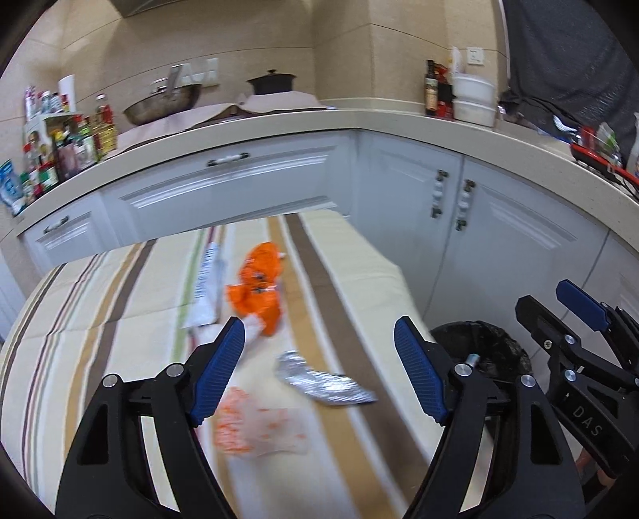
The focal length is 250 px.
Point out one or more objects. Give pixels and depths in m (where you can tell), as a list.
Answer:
- red rack (597,160)
- white paper packet (208,288): 0.251 m
- bin (491,351): 0.389 m
- silver foil wrapper (326,381): 0.173 m
- black pot (272,82): 0.730 m
- striped tablecloth (100,296)

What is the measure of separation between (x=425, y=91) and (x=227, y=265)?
3.073ft

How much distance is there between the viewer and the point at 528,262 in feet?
1.141

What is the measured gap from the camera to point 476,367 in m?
0.404

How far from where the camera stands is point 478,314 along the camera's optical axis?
49.5 centimetres

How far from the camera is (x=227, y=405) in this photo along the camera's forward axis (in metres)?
0.164

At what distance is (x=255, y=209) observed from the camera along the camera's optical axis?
2.325 feet

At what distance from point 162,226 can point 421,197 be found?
0.712 m

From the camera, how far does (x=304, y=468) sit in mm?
125

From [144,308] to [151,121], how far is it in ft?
2.279

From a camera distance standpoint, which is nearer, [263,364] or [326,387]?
[326,387]

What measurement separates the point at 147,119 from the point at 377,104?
80.1 cm

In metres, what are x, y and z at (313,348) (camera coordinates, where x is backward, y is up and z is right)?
(-0.215, -0.082, -0.006)

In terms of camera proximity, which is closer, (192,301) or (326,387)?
(326,387)

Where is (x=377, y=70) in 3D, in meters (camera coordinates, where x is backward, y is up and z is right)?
(-0.677, 0.673, 0.204)

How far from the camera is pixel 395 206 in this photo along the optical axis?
2.252ft

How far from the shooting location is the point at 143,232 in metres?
0.579
